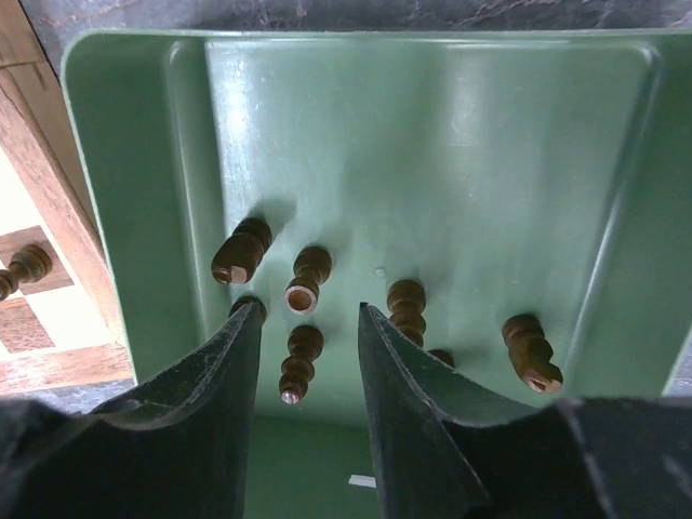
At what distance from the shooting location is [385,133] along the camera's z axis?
179 millimetres

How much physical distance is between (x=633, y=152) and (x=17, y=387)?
304 mm

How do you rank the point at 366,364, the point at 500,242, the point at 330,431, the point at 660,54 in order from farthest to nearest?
the point at 330,431
the point at 500,242
the point at 660,54
the point at 366,364

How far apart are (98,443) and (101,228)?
0.389 ft

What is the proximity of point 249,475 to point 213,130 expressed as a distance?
0.160m

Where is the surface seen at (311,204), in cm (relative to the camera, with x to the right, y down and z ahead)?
(-1.5, -2.3, 19.6)

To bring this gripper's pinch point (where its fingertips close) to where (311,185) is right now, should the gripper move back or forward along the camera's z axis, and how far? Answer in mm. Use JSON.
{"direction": "forward", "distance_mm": 43}

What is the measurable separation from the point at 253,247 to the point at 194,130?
0.053 meters

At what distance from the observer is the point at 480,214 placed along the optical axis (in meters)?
0.190

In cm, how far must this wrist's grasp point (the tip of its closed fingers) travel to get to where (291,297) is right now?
3.4

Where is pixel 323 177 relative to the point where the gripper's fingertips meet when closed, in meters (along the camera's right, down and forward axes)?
(0.003, -0.051, 0.041)

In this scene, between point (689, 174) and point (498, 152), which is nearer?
point (689, 174)

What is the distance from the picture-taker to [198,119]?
0.183 metres

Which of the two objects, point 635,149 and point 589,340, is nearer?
point 635,149

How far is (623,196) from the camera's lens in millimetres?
179

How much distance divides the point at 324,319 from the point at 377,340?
112 millimetres

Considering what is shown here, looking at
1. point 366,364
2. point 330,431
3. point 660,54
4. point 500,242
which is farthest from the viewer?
point 330,431

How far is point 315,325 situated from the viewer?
22.4 cm

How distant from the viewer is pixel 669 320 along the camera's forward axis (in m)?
0.149

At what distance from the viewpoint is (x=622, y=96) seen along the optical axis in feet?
0.543

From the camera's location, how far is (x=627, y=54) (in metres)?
0.159

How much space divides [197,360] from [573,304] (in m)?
0.167

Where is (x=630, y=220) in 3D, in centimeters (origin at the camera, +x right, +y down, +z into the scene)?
(10.4, -1.4, 17.7)

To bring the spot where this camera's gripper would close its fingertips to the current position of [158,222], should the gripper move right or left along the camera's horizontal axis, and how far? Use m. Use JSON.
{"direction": "left", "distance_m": 0.062}

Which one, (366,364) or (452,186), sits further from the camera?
(452,186)

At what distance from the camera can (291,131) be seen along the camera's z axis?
7.19 inches

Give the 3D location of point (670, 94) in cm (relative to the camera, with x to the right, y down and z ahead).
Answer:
(10.4, -5.3, 15.6)
